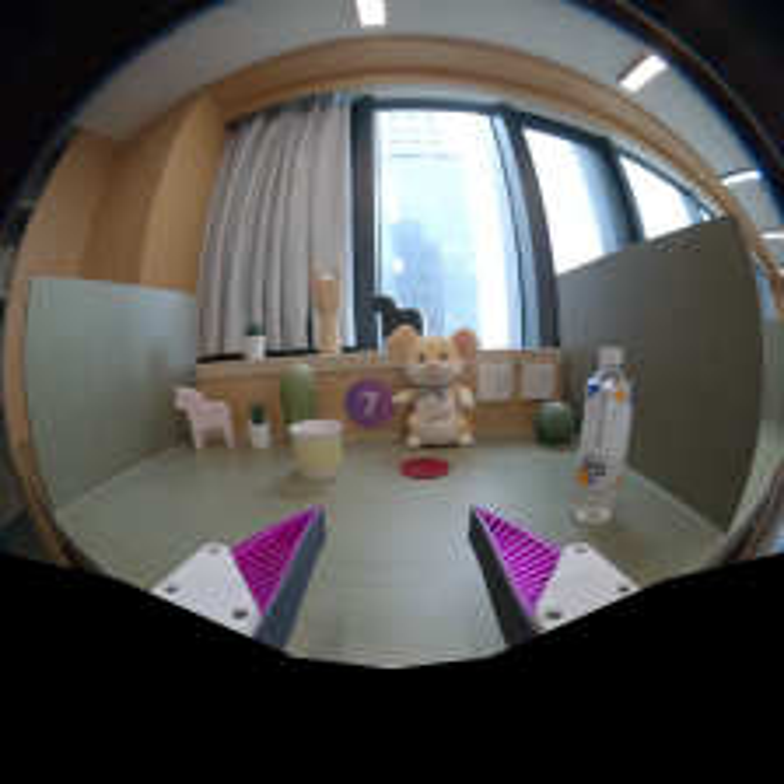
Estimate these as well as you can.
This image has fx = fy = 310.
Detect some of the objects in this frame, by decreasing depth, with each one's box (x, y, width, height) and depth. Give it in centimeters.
gray curtain: [200, 94, 154, 260], 93.2 cm
wooden hand model: [312, 256, 31, 98], 79.3 cm
black horse figurine: [371, 294, 53, 42], 76.8 cm
purple round sign: [346, 378, 50, 49], 73.7 cm
small potted plant: [245, 322, 21, 38], 73.6 cm
small potted plant: [248, 402, 22, 46], 65.9 cm
tall green cactus: [280, 364, 35, 63], 64.6 cm
mouse plush toy: [388, 326, 92, 122], 62.7 cm
pink horse figurine: [175, 388, 59, 60], 62.1 cm
round green cactus: [536, 402, 38, 42], 58.2 cm
red round coaster: [399, 458, 53, 22], 53.7 cm
pale yellow cup: [287, 420, 56, 60], 47.6 cm
clear plastic bottle: [570, 346, 64, 179], 27.8 cm

